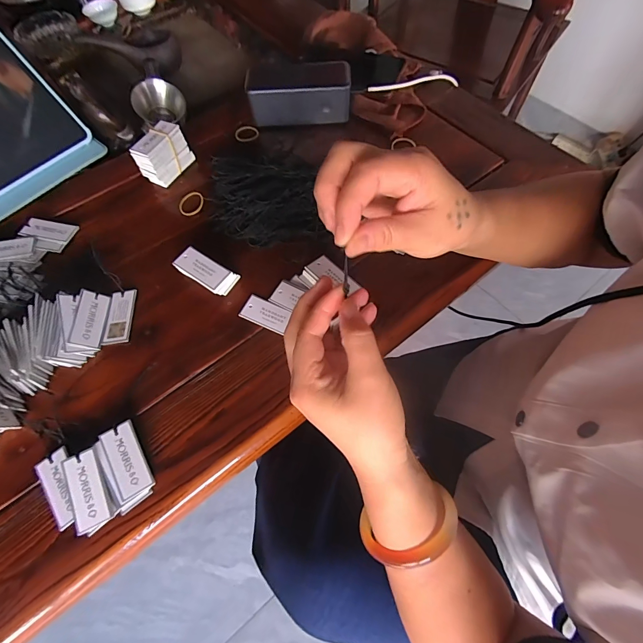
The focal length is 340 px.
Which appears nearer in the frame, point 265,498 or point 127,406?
point 127,406

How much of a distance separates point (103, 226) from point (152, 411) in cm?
24.7

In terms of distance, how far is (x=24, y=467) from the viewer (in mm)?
284

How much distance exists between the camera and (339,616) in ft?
0.856

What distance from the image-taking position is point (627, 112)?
132.5 cm

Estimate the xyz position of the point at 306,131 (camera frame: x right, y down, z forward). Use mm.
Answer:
(-20, -256, 458)

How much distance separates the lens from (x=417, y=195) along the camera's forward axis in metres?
0.209

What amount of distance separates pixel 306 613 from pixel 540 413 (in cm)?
23.9

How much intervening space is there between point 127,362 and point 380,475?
254 mm

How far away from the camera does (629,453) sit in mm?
187

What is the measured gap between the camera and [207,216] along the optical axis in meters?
0.390

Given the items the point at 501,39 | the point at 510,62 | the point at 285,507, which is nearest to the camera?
the point at 285,507

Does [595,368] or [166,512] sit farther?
[166,512]

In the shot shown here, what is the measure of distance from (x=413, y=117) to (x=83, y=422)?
1.661ft

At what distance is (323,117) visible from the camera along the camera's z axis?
1.482ft

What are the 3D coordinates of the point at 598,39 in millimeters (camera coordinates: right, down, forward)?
(945, -960, 1159)

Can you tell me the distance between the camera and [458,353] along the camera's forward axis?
1.837 feet

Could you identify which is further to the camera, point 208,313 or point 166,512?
point 208,313

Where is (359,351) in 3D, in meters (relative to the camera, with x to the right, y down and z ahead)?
(0.023, 0.018, 0.205)

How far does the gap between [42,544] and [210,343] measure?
19.8 centimetres

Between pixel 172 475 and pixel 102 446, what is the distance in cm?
6.4

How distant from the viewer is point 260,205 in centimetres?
36.8

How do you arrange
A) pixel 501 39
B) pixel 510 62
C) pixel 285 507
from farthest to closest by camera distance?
pixel 501 39 > pixel 510 62 > pixel 285 507
